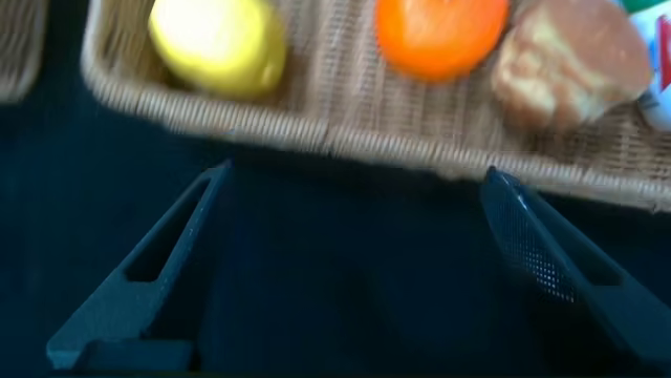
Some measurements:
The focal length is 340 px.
**Question:** Is the point at (509,288) or is the bun @ (572,58) the farther one from the camera? Answer in a sentence.
**Answer:** The point at (509,288) is the more distant one.

**Question:** Give the depth of the point at (467,77) relative to the camera. Round it. Tell me briefly.
**Answer:** Roughly 23 cm.

**Question:** At what distance from the camera does the point at (249,233) appear? Round it. Answer in a sentence.
**Answer:** It's about 24 cm away.

**Question:** Depth estimate for the point at (554,333), please. Round it. Tell me briefly.
**Answer:** Estimated at 9 cm.

**Question:** Is the point at (91,311) less than 3.5 cm away from where the picture was taken?
**Answer:** no

**Question:** Depth estimate for the point at (112,265), please. Round it. Tell me briefly.
**Answer:** Around 24 cm.

**Question:** How far away from the viewer does the point at (622,208) sit? Round it. Answer in a sentence.
**Answer:** It's roughly 23 cm from the lens.

